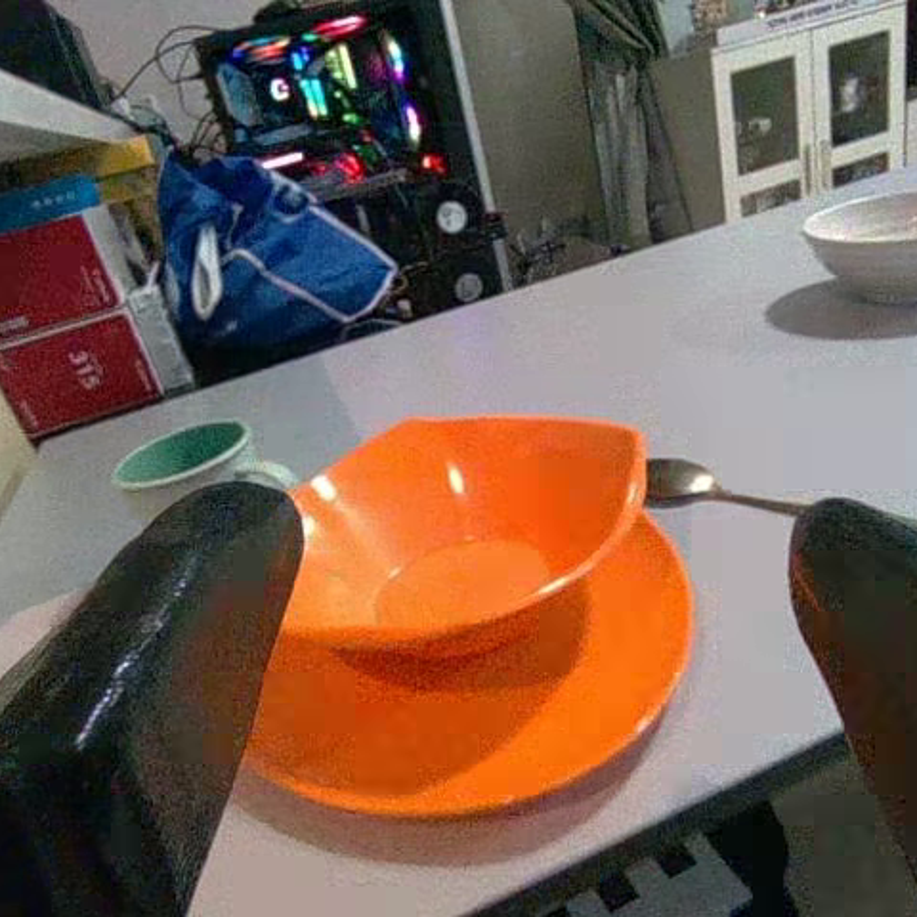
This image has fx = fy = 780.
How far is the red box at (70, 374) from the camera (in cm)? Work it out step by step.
Physical size: about 14.5 cm
Opposite edges: (7, 395), (143, 351)
Size in the image = sqrt((143 - 7)^2 + (395 - 351)^2) = 143 px
Depth = focal length * physical size / size in the image = 780 * 14.5 / 143 = 79.1 cm
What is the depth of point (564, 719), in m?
0.293
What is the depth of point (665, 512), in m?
0.416
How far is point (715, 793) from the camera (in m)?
0.262
